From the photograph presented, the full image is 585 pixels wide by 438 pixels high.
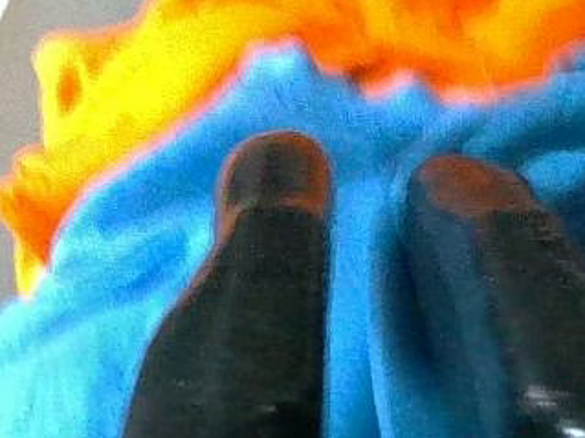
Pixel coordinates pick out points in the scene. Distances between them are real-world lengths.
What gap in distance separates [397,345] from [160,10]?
0.151 m

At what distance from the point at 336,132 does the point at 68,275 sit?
7.7cm

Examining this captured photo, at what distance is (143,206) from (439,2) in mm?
91

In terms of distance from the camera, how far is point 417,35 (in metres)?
0.181

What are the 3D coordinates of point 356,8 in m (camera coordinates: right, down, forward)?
(0.017, -0.056, 0.189)

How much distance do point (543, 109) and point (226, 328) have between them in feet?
0.205

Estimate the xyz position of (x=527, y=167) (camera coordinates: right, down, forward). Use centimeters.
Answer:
(3.3, -0.7, 10.1)

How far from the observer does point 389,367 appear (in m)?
0.095

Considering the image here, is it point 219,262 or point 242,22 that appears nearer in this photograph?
point 219,262

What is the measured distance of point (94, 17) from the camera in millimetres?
375

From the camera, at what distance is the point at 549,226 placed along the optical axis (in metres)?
0.072

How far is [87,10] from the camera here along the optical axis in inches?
14.63

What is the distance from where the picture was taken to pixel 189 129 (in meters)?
0.184

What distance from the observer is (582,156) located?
0.097m

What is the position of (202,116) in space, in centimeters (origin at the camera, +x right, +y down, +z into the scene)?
(-2.2, -2.6, 18.5)

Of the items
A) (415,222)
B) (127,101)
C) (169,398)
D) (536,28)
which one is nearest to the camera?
(169,398)

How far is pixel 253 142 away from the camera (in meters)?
0.102

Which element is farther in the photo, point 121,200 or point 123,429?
point 121,200

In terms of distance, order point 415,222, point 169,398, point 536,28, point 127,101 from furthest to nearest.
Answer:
1. point 127,101
2. point 536,28
3. point 415,222
4. point 169,398

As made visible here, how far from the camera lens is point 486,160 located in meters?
0.101

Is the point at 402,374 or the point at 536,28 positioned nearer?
the point at 402,374

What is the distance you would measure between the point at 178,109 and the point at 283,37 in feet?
0.110
